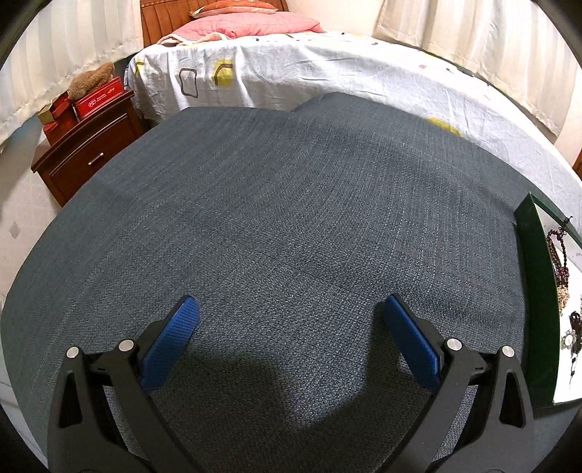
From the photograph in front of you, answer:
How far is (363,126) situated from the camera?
0.820 feet

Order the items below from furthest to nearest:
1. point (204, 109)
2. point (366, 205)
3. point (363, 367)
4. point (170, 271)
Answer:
1. point (204, 109)
2. point (366, 205)
3. point (170, 271)
4. point (363, 367)

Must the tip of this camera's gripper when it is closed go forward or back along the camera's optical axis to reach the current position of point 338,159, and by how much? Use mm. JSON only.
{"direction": "forward", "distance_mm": 48}

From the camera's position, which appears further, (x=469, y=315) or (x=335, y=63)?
(x=335, y=63)

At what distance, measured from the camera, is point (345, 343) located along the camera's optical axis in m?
0.097

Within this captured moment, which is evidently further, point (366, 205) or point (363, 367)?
point (366, 205)

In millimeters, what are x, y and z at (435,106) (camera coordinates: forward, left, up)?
(304, -271, 242)

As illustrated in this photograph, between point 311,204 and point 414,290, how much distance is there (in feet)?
0.281

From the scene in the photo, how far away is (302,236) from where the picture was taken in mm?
134

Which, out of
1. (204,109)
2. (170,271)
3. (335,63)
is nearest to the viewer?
(170,271)

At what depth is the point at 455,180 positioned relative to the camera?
17.6cm

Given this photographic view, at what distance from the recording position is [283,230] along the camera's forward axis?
0.136m

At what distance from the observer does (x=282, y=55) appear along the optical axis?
1.285 ft

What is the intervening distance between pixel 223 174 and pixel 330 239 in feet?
0.325

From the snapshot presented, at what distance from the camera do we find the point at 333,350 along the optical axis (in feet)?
0.313

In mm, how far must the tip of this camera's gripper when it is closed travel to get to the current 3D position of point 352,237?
50

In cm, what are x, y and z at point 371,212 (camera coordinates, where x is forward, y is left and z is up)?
(14.5, -5.5, 1.5)

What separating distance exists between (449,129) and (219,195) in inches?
16.39

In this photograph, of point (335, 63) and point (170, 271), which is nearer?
point (170, 271)

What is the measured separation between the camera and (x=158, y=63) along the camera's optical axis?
0.533 metres

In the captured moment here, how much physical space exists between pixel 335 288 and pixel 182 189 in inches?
5.31

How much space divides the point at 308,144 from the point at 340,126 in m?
0.050

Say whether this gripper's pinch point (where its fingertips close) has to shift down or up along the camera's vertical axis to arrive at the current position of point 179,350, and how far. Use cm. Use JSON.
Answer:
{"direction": "down", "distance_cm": 1.7}

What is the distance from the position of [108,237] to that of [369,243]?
0.189 meters

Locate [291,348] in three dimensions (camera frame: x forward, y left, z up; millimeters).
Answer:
(97, 0, -53)

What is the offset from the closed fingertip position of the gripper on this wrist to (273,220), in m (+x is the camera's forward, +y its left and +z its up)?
(0.010, 0.011, 0.044)

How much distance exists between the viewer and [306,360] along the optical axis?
9.3 cm
